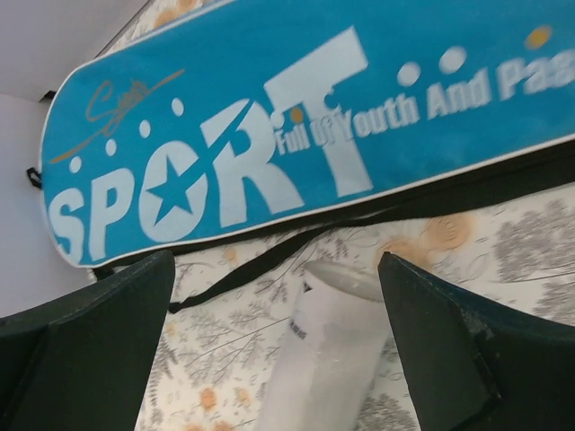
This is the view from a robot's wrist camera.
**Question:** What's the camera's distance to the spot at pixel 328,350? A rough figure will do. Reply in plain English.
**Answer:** It's roughly 8 inches from the lens.

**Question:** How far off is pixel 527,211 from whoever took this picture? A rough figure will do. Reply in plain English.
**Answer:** It's 9 inches away.

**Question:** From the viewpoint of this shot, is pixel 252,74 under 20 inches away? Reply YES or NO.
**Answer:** YES.

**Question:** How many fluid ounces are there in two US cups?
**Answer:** Two US cups equal 16 US fluid ounces.

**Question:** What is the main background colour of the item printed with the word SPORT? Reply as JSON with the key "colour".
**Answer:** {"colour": "blue"}

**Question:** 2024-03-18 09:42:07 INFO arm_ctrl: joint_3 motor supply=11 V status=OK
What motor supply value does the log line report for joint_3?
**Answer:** 11 V

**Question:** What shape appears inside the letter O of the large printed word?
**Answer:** A star

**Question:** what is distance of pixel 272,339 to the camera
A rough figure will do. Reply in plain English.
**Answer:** Roughly 12 inches from the viewpoint.

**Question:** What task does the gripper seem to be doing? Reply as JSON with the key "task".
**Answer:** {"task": "grasping a white object between its jaws"}

